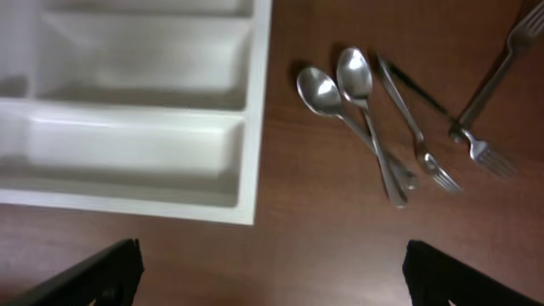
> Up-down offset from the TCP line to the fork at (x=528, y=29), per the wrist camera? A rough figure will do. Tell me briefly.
Just 7 cm up.
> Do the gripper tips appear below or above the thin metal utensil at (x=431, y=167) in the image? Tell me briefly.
In the image, the gripper tips are below the thin metal utensil at (x=431, y=167).
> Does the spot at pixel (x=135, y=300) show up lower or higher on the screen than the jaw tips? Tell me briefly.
The spot at pixel (x=135, y=300) is lower in the picture.
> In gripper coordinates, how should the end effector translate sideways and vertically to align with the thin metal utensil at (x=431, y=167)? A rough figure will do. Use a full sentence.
It's 19 cm to the right and 8 cm down in the gripper's frame.
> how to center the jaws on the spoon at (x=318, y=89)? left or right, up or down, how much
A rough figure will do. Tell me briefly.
6 cm to the right and 0 cm up, roughly.
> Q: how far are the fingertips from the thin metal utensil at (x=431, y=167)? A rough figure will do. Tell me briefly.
About 30 cm.
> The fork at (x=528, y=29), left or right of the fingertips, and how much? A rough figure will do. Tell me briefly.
Roughly 31 cm to the right for the fork at (x=528, y=29).
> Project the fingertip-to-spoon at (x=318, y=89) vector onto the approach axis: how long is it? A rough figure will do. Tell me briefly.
Approximately 26 cm.
